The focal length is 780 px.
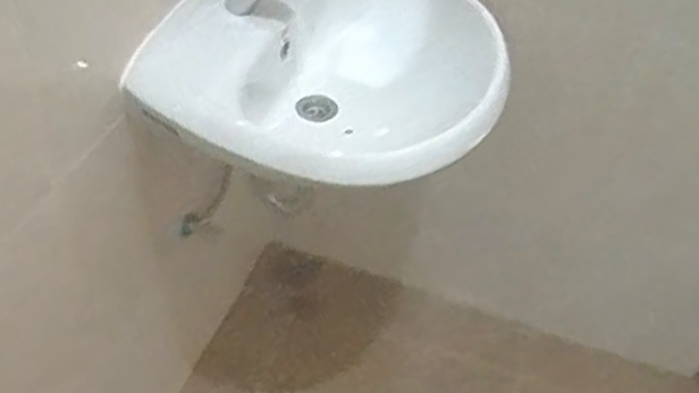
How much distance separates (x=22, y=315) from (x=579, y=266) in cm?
109.4

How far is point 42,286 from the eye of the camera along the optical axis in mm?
986

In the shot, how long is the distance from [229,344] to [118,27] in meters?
0.87

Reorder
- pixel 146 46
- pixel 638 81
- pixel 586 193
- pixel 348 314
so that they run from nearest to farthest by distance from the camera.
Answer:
pixel 146 46
pixel 638 81
pixel 586 193
pixel 348 314

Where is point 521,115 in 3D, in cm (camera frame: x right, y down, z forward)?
(31.7, -15.0, 149.0)

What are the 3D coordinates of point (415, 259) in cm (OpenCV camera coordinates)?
(14.6, 14.0, 175.2)

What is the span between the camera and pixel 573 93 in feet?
4.67

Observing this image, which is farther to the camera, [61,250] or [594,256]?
[594,256]

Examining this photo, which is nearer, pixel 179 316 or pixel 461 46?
pixel 461 46

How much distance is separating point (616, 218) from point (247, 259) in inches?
28.23

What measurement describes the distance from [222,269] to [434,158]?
0.68 meters

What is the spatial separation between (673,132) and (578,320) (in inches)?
18.28

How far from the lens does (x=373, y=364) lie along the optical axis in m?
1.65

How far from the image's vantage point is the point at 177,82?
3.224 feet

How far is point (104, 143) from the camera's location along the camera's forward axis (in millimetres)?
978

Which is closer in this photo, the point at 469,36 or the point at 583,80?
the point at 469,36

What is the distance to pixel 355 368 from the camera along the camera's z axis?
1647 mm

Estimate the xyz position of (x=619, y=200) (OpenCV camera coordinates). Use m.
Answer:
(0.501, 0.008, 1.513)

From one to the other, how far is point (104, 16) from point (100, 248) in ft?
1.16

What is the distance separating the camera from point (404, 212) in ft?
5.71

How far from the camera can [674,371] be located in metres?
1.71

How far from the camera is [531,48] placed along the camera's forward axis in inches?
55.00

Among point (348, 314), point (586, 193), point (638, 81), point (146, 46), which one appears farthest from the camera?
point (348, 314)
